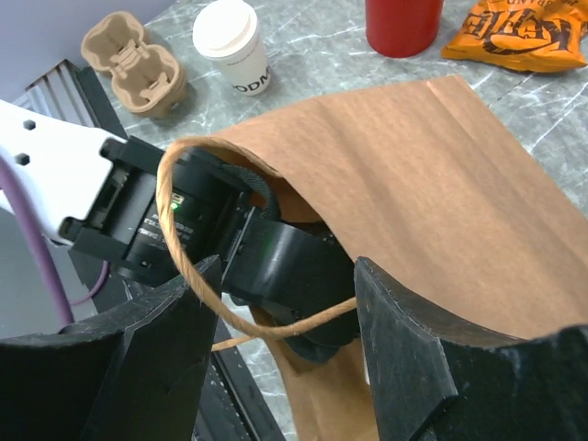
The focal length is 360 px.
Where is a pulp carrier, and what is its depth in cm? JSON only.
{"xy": [135, 57], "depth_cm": 56.2}
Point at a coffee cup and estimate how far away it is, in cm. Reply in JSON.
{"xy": [230, 35], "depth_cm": 45.4}
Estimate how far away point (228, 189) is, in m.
0.22
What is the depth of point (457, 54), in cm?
49.7
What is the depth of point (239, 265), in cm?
18.4
